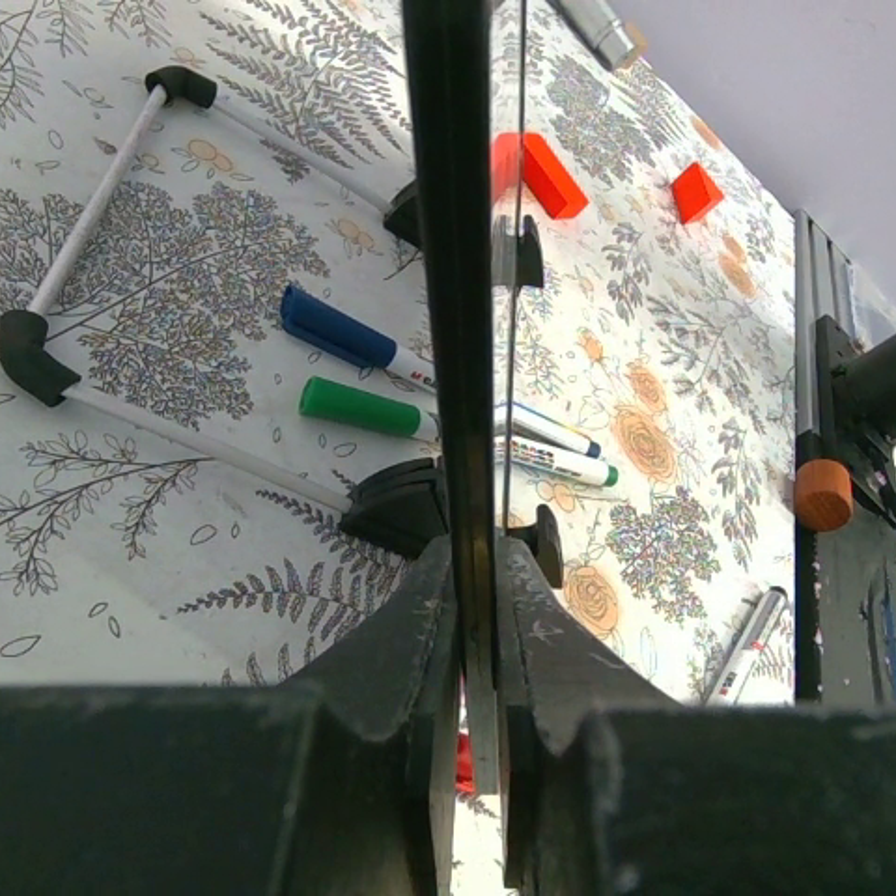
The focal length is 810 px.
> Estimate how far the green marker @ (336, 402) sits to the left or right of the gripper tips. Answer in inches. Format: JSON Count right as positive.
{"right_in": -1.8}
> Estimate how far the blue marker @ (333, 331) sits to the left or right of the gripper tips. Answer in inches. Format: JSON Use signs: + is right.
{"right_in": -2.0}
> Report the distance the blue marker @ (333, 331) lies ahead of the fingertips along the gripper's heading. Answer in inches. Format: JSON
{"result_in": 4.9}
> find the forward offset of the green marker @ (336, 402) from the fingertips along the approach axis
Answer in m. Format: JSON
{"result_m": 0.096}
